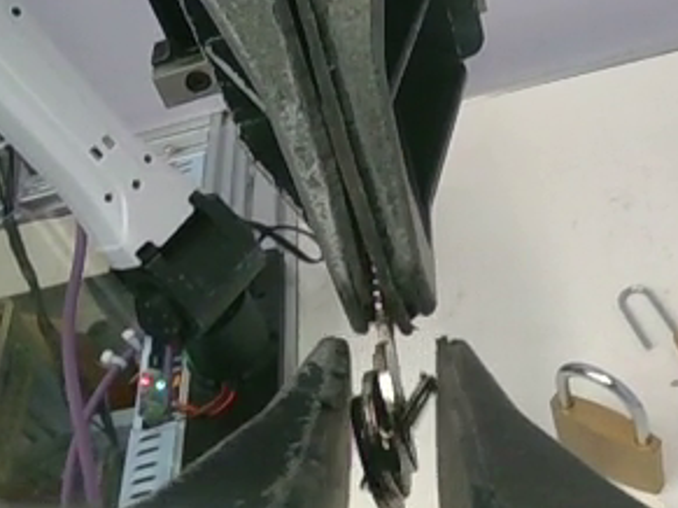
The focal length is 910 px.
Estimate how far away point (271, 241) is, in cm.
74.2
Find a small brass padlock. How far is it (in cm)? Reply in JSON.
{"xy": [616, 441], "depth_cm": 50.4}
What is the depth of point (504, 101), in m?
0.799
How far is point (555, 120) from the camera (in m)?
0.766
